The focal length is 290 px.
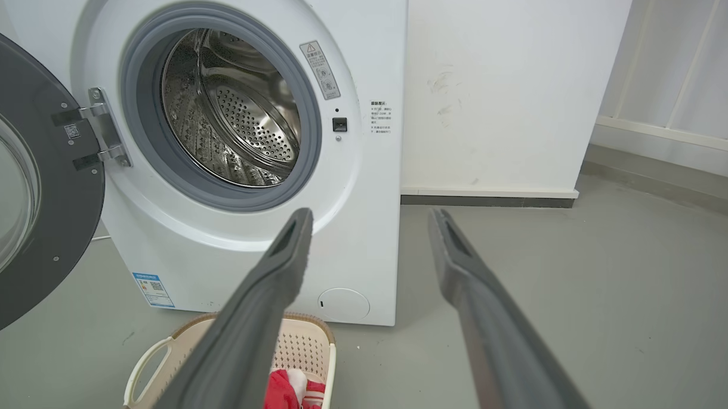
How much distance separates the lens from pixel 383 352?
0.642 metres

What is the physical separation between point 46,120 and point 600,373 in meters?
1.066

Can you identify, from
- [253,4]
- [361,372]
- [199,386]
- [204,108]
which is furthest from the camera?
[204,108]

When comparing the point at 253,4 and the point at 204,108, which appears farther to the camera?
the point at 204,108

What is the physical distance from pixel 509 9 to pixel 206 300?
111.4cm

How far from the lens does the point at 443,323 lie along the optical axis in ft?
2.300

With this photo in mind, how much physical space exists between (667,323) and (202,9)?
3.680ft

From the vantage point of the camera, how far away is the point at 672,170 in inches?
48.32

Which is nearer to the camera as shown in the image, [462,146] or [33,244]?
[33,244]

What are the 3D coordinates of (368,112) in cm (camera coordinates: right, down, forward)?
(0.6, -13.2, 42.3)

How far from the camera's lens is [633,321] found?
2.219 feet

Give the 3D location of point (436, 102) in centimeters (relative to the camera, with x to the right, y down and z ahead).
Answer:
(23.8, -33.7, 96.5)

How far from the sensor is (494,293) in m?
0.077

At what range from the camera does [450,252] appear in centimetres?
9.1

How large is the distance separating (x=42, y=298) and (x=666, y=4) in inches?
79.01

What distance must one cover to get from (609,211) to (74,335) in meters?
1.696

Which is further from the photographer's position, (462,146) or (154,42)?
(462,146)

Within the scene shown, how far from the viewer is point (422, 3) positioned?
0.833 metres

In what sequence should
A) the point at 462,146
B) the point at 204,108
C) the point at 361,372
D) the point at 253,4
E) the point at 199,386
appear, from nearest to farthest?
1. the point at 199,386
2. the point at 253,4
3. the point at 361,372
4. the point at 204,108
5. the point at 462,146

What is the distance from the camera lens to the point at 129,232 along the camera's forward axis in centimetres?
59.6

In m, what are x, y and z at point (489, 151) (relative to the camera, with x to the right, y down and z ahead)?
(0.439, -0.188, 1.026)

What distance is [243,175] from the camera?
2.493ft

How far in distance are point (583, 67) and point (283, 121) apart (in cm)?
92.1
